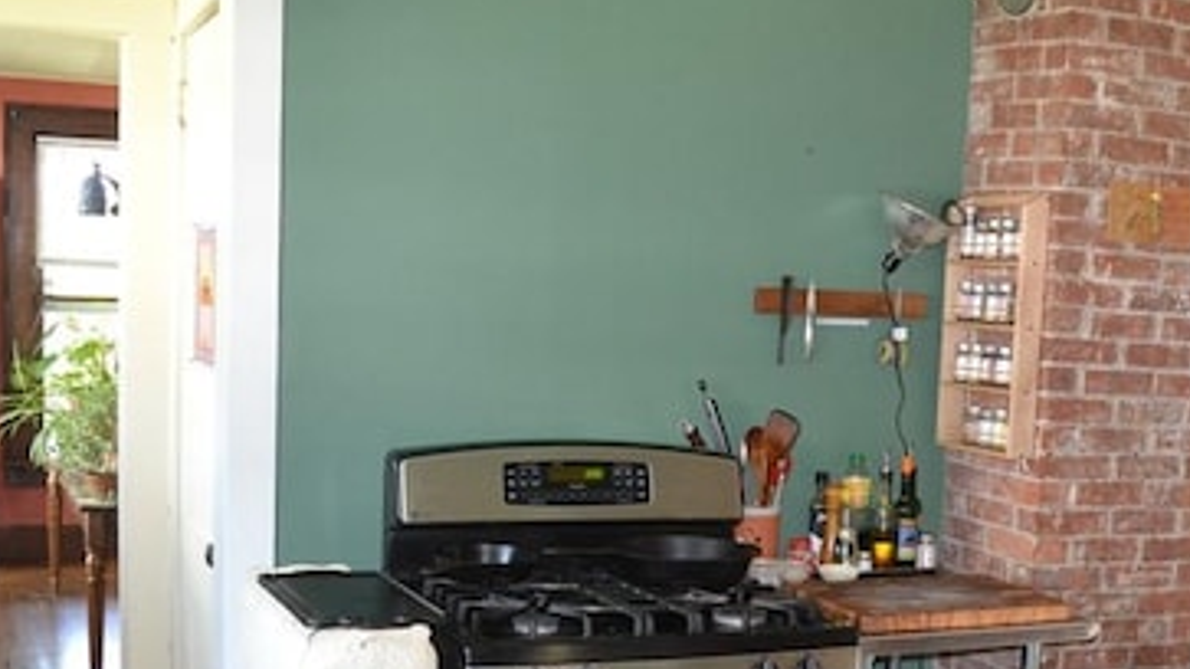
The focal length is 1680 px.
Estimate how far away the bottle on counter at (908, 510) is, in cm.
403.5
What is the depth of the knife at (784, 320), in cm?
388.9
